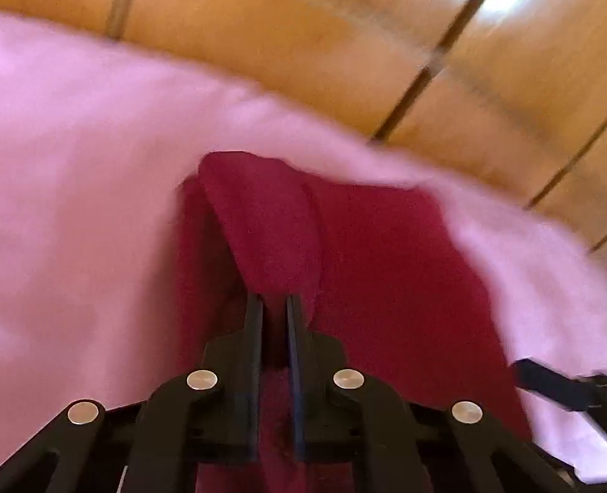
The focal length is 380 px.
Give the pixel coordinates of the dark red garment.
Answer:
[373, 256]

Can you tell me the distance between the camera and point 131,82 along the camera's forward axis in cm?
29.7

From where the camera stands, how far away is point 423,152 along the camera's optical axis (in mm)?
533

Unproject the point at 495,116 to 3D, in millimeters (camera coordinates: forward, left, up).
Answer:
(493, -291, 186)

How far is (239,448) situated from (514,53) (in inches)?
21.84

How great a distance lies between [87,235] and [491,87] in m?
0.520

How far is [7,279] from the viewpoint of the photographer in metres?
0.157

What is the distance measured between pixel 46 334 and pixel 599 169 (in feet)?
2.814

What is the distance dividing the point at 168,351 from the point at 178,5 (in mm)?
375

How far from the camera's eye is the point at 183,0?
349 millimetres

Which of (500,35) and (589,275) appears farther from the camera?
(589,275)

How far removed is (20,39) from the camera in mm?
249

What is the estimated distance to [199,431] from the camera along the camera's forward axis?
0.068 m

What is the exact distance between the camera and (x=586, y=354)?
43.6cm

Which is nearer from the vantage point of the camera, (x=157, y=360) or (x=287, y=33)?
(x=157, y=360)

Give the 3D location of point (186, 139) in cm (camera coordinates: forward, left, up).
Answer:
(29.4, 9.6, 8.8)

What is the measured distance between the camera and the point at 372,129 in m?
0.502

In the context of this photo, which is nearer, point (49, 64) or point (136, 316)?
point (136, 316)
